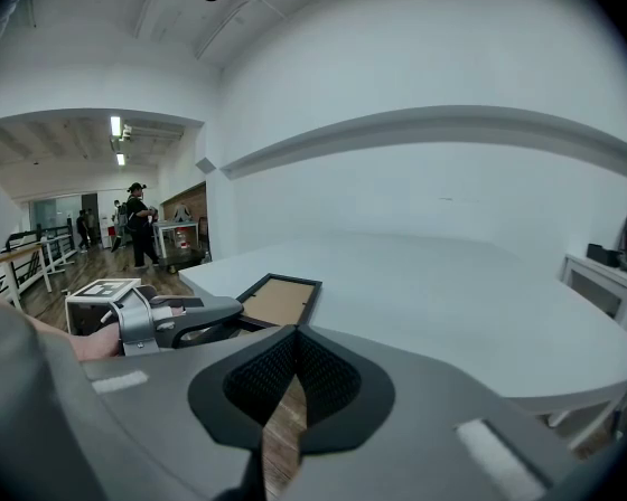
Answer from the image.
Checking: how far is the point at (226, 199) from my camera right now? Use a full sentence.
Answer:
The range from the camera to the point at (226, 199) is 73.3in.
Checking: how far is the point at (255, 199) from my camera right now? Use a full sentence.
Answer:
The range from the camera to the point at (255, 199) is 64.2in.
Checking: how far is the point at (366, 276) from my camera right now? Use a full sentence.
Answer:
The range from the camera to the point at (366, 276) is 14.6in.
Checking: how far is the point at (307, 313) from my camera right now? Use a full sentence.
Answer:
The range from the camera to the point at (307, 313) is 8.8in.
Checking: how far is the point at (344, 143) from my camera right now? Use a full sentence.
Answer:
The range from the camera to the point at (344, 143) is 40.4in.
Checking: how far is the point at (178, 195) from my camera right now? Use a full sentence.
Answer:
The range from the camera to the point at (178, 195) is 117.7in.
